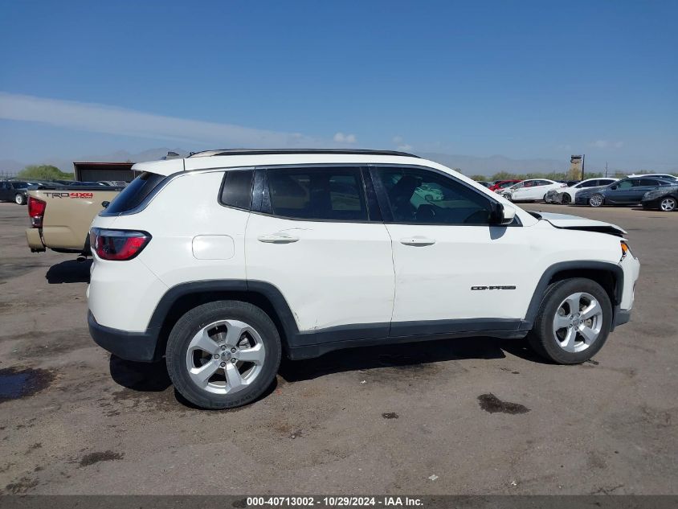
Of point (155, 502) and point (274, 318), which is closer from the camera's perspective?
point (155, 502)

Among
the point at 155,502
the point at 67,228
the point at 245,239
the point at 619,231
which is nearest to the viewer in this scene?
the point at 155,502

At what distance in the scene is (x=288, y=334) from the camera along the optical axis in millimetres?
4152

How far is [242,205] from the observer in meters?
4.06

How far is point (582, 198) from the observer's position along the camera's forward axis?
28650 millimetres

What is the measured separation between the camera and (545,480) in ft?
10.5

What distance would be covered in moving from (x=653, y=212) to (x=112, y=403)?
959 inches

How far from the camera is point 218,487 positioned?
3111 millimetres

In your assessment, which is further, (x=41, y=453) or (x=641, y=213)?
(x=641, y=213)

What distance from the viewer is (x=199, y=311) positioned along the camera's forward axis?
395cm

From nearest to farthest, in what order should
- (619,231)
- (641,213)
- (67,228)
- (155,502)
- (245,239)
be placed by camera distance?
(155,502), (245,239), (619,231), (67,228), (641,213)

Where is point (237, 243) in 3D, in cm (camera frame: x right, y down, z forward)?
(-73, -8, 395)

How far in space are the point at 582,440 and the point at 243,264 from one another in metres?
2.58

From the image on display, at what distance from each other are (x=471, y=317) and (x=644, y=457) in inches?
62.6

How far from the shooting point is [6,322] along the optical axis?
643 centimetres

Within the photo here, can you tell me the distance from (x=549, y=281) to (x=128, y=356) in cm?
350

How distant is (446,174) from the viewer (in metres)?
4.64

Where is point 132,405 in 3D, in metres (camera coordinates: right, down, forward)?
(-1.57, 1.15, 4.19)

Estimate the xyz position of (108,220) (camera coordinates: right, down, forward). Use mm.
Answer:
(-1647, -242, 3954)

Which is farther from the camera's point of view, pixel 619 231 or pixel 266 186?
pixel 619 231

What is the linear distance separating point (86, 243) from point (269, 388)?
4.98 metres

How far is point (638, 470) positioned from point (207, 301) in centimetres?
300

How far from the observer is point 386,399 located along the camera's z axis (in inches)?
169
